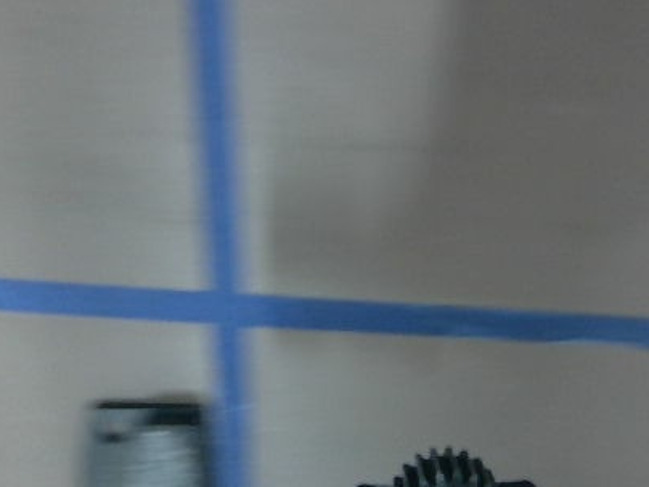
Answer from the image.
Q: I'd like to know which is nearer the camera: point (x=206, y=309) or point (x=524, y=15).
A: point (x=524, y=15)
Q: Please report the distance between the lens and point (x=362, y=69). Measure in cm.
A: 17.3
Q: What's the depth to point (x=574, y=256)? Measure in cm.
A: 18.2
